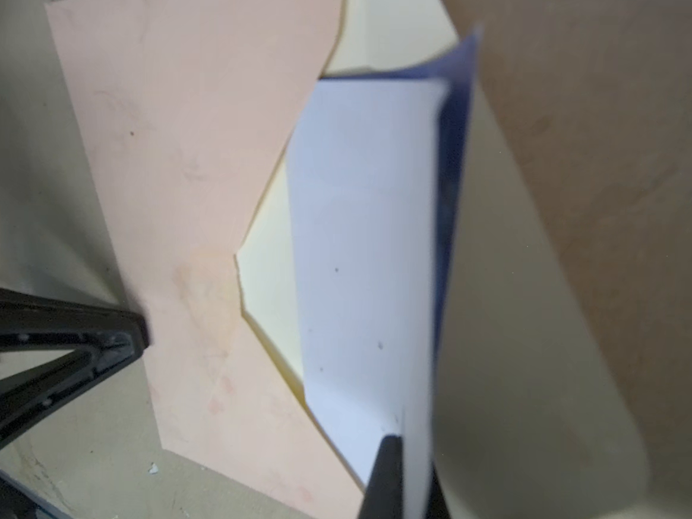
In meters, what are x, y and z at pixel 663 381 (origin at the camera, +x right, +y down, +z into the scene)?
(0.064, 0.023, 0.074)

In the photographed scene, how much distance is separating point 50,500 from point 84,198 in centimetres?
23.9

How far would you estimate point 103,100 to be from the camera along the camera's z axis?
0.448 ft

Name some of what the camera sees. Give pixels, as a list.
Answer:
- letter (363, 252)

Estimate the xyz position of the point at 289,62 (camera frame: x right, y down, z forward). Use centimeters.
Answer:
(-1.3, -4.4, 9.5)

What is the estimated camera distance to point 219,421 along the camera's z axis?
16.4 cm

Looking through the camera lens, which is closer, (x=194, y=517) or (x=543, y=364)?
(x=543, y=364)

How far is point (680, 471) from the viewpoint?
0.08 meters

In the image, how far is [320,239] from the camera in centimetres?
10.5

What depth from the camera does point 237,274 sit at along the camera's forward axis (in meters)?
0.13

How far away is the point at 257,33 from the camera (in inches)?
3.83

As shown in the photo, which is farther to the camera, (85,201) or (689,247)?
(85,201)

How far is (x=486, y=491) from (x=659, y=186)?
80 millimetres

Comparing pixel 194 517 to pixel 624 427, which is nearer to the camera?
pixel 624 427

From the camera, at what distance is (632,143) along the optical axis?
6.3 cm

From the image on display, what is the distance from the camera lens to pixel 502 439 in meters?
0.10

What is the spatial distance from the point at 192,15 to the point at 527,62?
0.279ft

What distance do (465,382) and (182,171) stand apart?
0.10 metres
